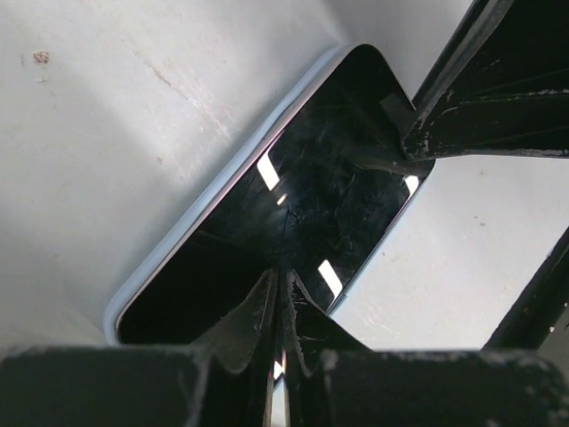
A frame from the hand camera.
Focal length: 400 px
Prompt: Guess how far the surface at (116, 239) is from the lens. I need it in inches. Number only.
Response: 5.5

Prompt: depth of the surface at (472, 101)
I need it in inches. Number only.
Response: 5.6

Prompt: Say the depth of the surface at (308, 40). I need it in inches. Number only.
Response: 6.5

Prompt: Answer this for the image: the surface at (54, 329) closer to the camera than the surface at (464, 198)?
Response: Yes.

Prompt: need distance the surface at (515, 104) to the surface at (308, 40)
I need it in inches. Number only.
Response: 3.2

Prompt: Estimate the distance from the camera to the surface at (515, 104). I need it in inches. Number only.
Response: 5.3

